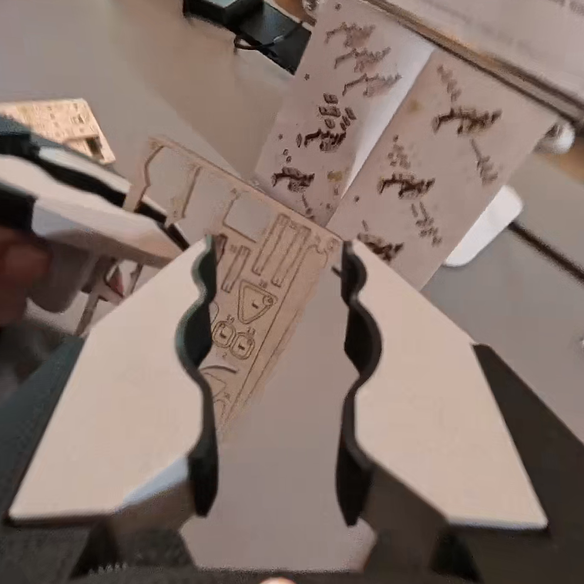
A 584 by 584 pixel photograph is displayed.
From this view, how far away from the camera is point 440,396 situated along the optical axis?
8.1 cm

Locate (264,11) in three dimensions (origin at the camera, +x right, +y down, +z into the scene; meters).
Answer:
(-0.039, -0.393, 0.652)

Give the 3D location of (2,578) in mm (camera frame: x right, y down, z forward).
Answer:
(-34, 34, 56)

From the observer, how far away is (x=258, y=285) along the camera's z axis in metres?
0.196

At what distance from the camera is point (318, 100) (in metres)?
0.355

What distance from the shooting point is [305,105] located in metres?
0.363

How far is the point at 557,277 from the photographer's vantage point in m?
0.441

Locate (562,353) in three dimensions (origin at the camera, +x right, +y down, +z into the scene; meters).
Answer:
(0.215, 0.048, 0.383)

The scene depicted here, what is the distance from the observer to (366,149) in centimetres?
34.5

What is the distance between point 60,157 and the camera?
223 millimetres

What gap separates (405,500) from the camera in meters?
0.068

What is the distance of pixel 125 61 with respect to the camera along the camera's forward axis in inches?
19.27
